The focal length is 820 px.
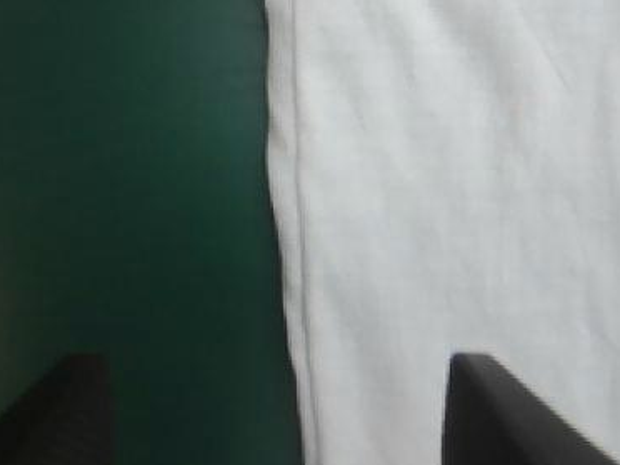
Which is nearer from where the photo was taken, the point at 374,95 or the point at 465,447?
the point at 465,447

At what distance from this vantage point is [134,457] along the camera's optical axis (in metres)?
0.194

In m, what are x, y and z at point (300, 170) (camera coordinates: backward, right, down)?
(-0.193, -0.002, -0.015)

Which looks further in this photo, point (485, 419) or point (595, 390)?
point (595, 390)

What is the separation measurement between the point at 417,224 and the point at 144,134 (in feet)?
0.222

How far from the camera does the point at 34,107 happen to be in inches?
7.45

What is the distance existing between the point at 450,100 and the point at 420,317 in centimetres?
5.1

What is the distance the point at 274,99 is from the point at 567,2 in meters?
0.072

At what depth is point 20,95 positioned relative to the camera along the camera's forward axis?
18.9cm

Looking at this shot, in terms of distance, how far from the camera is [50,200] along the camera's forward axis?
19.0 cm

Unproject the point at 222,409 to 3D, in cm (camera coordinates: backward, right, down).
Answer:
(-19.5, -2.1, 4.1)

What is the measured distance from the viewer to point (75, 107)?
0.623 feet

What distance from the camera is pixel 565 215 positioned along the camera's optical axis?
192 millimetres

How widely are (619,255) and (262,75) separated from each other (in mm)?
92

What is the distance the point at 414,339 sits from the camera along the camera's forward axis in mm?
195

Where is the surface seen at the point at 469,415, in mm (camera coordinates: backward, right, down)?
(-108, 20, 23)

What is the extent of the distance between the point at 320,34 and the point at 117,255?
71mm

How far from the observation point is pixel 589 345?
0.631 feet

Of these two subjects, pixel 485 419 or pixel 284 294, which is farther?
pixel 284 294

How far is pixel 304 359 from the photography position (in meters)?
0.195

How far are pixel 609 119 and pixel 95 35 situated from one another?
12.1 centimetres
